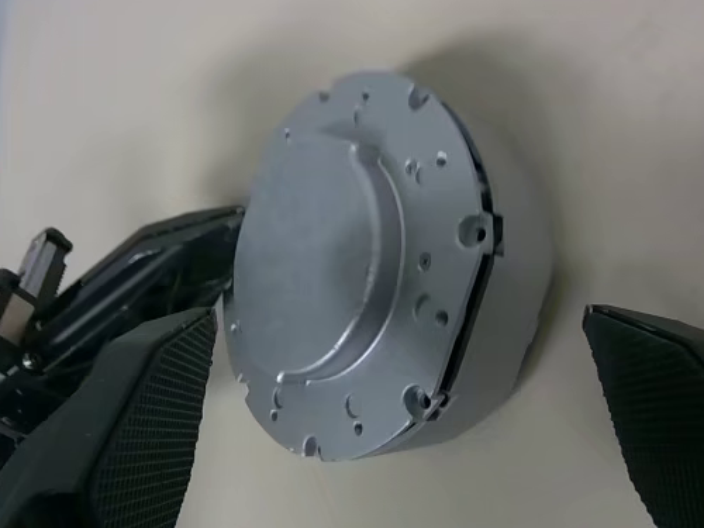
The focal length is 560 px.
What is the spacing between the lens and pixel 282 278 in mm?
135

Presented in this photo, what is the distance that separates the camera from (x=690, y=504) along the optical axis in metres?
0.072

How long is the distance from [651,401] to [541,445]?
0.049 m

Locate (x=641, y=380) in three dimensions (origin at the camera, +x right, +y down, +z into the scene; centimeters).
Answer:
(4.3, 1.7, 8.3)

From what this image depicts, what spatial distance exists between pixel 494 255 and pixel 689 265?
1.58 inches

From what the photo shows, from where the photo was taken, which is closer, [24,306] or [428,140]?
[428,140]

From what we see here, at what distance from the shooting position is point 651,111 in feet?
0.386

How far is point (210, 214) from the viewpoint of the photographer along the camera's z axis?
0.523ft

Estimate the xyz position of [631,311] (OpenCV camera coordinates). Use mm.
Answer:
(45, 8, 91)

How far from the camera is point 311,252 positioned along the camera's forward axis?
12.7 centimetres

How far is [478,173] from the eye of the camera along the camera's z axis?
102mm

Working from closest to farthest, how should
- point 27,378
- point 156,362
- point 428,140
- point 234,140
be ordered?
point 156,362 < point 428,140 < point 27,378 < point 234,140

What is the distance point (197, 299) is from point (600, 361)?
111mm

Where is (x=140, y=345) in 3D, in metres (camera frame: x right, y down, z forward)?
(-0.029, 0.011, 0.075)

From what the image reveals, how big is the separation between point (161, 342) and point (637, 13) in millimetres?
118

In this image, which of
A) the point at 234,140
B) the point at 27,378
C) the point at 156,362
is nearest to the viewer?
the point at 156,362

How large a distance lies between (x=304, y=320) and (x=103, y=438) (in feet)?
0.226

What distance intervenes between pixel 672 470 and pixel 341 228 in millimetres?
72

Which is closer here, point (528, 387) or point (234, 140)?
point (528, 387)

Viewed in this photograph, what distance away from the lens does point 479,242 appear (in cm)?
10.1

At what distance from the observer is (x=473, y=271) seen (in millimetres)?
100

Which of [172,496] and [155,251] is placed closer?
[172,496]

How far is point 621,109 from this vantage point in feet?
0.399
